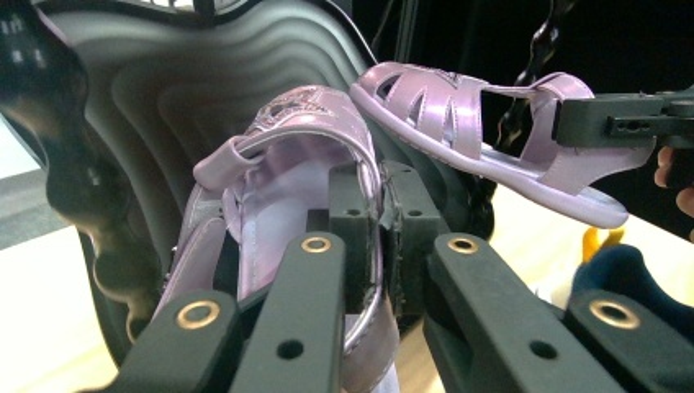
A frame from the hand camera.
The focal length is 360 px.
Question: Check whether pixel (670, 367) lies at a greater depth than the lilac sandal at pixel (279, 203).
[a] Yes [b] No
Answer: [b] No

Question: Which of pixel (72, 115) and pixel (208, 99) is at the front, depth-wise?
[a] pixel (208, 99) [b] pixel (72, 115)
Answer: [b] pixel (72, 115)

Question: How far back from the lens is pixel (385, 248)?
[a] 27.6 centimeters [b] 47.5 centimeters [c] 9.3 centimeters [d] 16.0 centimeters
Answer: [c] 9.3 centimeters

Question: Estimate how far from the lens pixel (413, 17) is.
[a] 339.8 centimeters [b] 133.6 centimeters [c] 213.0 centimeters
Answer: [b] 133.6 centimeters

